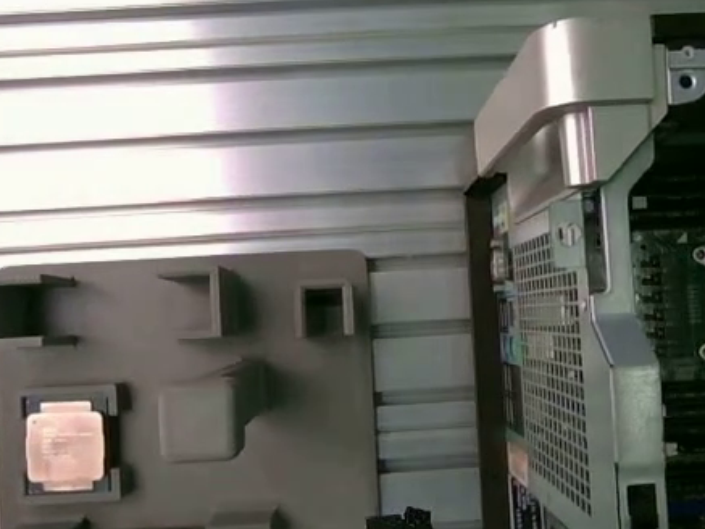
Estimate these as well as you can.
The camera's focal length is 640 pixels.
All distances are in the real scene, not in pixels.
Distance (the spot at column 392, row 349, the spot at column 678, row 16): 22.7 cm.
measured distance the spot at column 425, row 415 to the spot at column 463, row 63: 21.3 cm.
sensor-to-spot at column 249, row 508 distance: 36.4 cm.
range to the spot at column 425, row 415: 37.5 cm.
